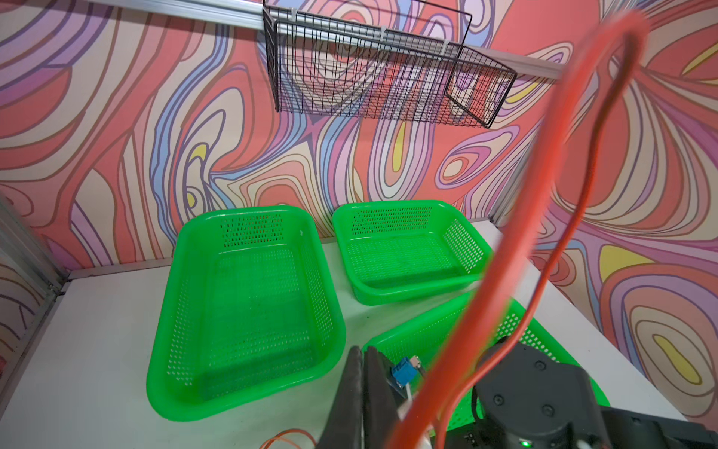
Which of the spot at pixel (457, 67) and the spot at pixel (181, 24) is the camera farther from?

the spot at pixel (457, 67)

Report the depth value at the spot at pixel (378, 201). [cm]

about 71.5 centimetres

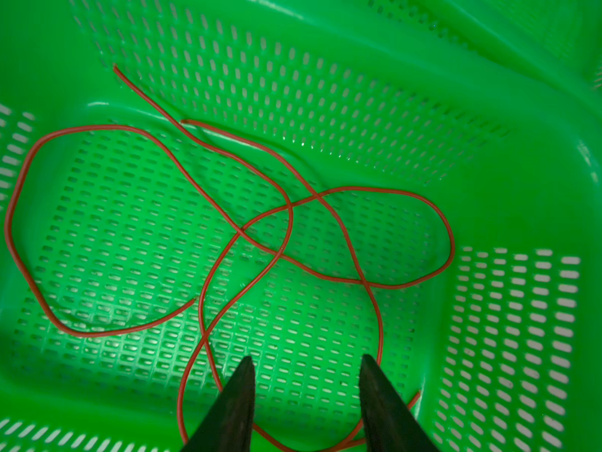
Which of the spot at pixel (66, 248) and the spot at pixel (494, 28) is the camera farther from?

the spot at pixel (66, 248)

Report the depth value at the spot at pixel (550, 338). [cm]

about 13.8 centimetres

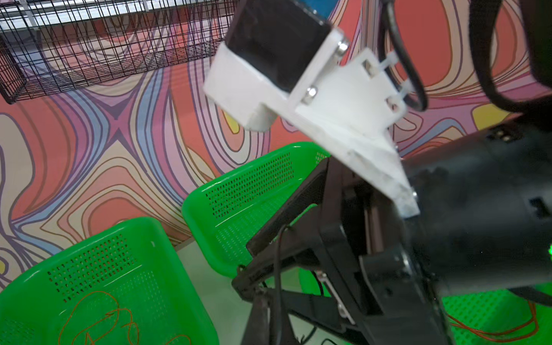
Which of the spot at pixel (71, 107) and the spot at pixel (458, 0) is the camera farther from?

the spot at pixel (458, 0)

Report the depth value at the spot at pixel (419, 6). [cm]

about 62.9 centimetres

